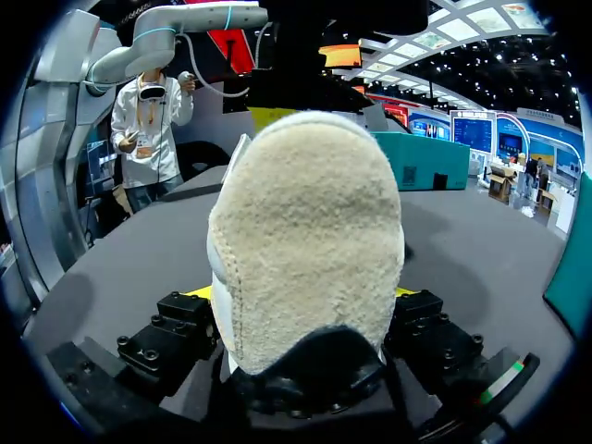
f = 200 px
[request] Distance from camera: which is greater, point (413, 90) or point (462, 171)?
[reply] Point (413, 90)
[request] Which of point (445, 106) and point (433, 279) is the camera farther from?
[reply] Point (445, 106)
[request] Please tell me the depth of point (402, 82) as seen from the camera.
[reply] 471 centimeters
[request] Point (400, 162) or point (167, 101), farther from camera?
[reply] Point (167, 101)
